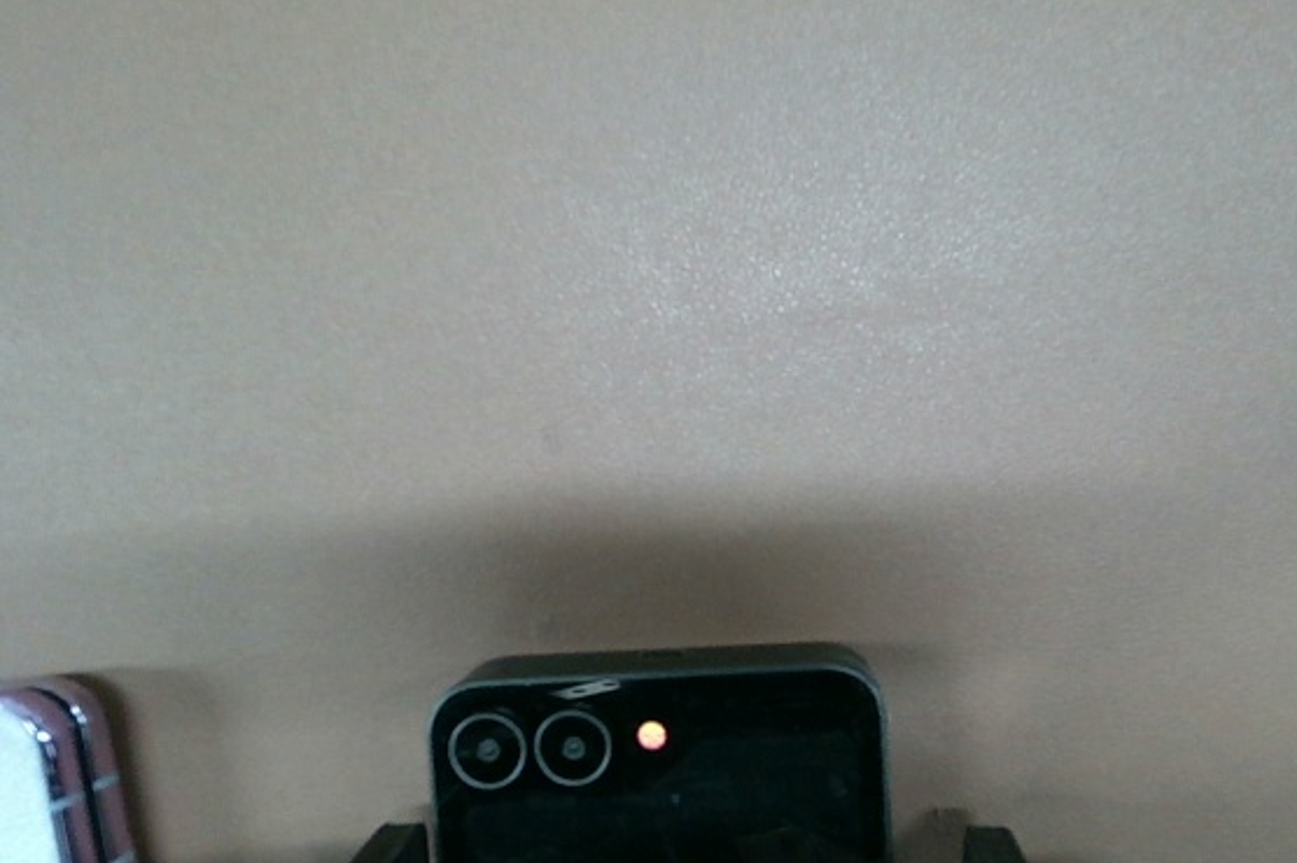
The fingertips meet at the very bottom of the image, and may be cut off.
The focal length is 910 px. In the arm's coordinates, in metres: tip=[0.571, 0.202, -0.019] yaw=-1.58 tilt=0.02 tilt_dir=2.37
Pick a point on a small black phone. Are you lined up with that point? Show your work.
Small black phone: pixel (665, 845)
Spot straight below the gripper: (697, 846)
Gap right in the image ≈ -0.002 m
Gap up in the image ≈ 0.013 m
Image right, in the arm's axes = (cos(yaw), sin(yaw)) = (cos(-1.58), sin(-1.58)) = (-0.009, -1.000)
Image up, in the arm's axes = (-sin(yaw), cos(yaw)) = (1.000, -0.009)
Move = gap right × image right + gap up × image up = -0.002 × (-0.009, -1.000) + 0.013 × (1.000, -0.009) = (0.013, 0.002) m
Goal = tip + move = (0.571, 0.202) + (0.013, 0.002) = (0.584, 0.204) m
Distance to move = √(0.013² + 0.002²) = 0.013 m
Lined up (within 0.02 m)? 0.013 < 0.02, so yes
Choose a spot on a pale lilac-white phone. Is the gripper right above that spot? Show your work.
Pale lilac-white phone: pixel (61, 845)
Spot straight below the gripper: (697, 846)
Gap right in the image ≈ -0.095 m
Gap up in the image ≈ 0.014 m
Image right, in the arm's axes = (cos(yaw), sin(yaw)) = (cos(-1.58), sin(-1.58)) = (-0.009, -1.000)
Image up, in the arm's axes = (-sin(yaw), cos(yaw)) = (1.000, -0.009)
Move = gap right × image right + gap up × image up = -0.095 × (-0.009, -1.000) + 0.014 × (1.000, -0.009) = (0.015, 0.095) m
Goal = tip + move = (0.571, 0.202) + (0.015, 0.095) = (0.586, 0.297) m
Distance to move = √(0.015² + 0.095²) = 0.096 m
Lined up (within 0.02 m)? 0.096 ≥ 0.02, so no
